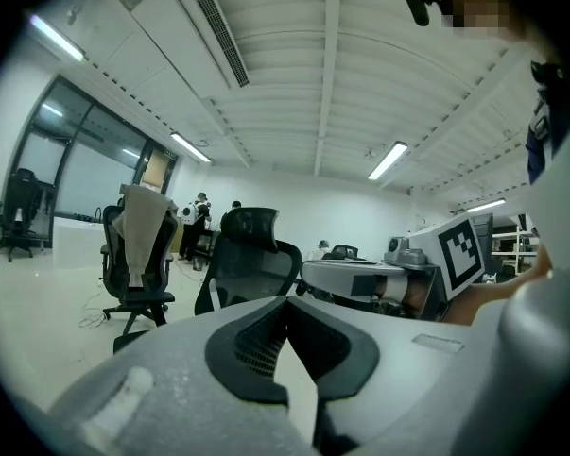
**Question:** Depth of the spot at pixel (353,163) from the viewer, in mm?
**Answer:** 2816 mm.

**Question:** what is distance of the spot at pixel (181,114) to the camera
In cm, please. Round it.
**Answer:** 192 cm.

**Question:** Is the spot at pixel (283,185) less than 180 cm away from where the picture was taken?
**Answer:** No.

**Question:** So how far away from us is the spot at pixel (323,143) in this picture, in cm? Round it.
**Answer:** 243 cm.

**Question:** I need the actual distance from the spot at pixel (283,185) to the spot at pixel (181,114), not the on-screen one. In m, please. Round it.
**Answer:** 2.72 m.

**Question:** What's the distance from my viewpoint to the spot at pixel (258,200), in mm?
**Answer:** 3473 mm.

